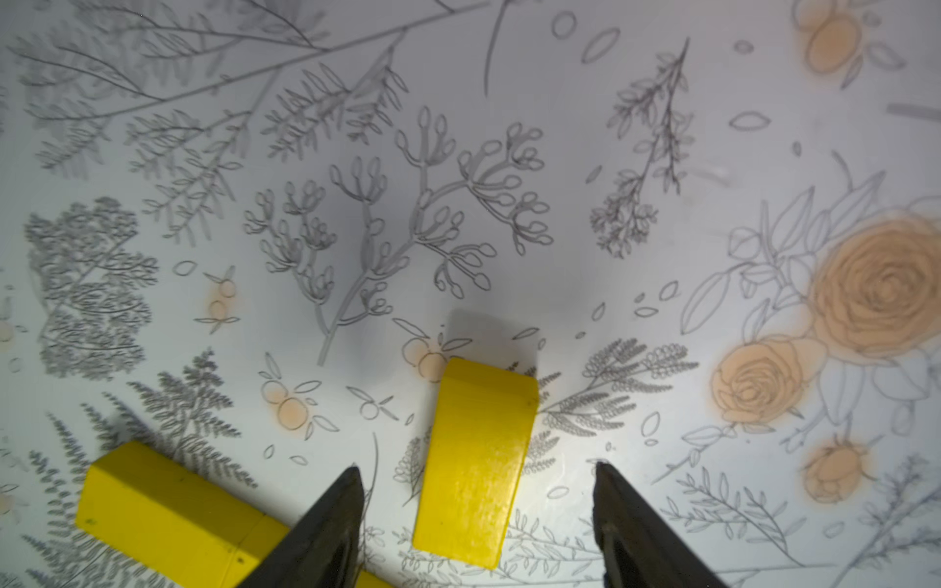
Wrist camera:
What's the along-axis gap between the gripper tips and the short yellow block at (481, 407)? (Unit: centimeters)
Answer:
about 1.4 cm
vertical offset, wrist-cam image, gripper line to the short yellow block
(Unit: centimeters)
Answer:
1.4 cm up
